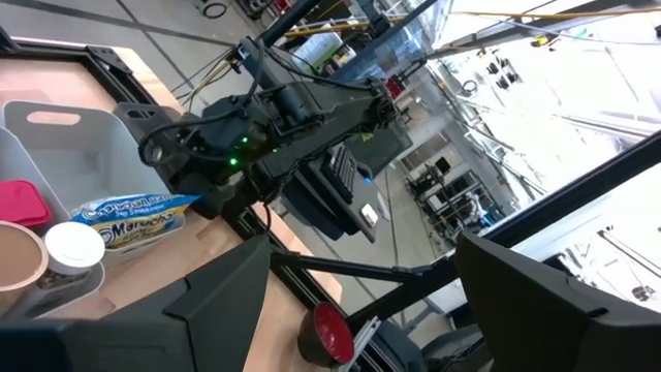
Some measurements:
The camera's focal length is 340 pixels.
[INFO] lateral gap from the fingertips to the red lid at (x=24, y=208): left by 28 centimetres
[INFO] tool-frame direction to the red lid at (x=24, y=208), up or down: down
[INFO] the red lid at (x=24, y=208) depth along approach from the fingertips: 17 centimetres
